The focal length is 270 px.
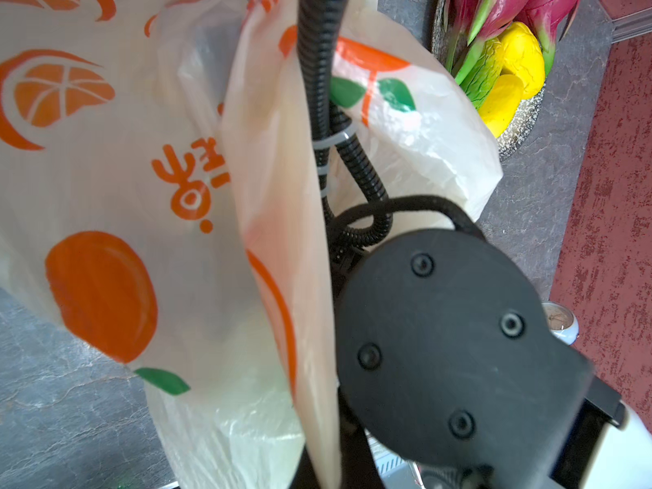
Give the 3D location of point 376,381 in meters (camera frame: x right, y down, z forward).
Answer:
(0.014, 0.035, 0.075)

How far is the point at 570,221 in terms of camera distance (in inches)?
27.22

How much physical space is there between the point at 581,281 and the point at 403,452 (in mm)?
864

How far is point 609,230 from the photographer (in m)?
0.62

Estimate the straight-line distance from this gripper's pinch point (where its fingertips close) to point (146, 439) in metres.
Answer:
0.27

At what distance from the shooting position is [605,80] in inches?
25.04

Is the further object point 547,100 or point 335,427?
point 547,100

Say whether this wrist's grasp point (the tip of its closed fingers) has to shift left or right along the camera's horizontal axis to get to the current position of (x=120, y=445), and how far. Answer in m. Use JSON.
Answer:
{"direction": "left", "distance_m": 0.190}

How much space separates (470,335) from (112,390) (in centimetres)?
29.9

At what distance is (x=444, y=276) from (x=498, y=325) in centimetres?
1.9

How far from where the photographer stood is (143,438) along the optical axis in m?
0.27

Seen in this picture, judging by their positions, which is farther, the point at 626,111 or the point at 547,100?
the point at 626,111

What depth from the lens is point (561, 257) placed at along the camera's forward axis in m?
0.70

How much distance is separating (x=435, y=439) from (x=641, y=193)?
0.85 metres

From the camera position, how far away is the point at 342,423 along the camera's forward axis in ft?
0.25

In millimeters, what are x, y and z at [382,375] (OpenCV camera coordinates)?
(16, 34, 75)

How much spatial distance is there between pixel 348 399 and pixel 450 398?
0.03 metres

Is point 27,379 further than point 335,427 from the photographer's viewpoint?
Yes

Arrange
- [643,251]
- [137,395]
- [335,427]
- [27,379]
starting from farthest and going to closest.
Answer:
[643,251]
[137,395]
[27,379]
[335,427]

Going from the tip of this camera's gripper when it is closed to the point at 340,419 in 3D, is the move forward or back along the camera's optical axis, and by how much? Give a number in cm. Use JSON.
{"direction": "back", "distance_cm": 2.1}

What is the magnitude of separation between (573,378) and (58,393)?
331mm

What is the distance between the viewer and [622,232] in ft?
1.98

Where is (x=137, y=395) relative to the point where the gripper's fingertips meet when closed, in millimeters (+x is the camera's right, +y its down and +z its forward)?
(-174, 79, 161)

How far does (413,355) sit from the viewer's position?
0.246ft

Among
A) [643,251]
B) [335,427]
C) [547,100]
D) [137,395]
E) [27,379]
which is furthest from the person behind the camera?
[643,251]

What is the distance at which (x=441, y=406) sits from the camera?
7.2cm

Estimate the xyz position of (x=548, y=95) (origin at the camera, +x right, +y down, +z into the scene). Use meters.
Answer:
(0.415, -0.258, 0.491)
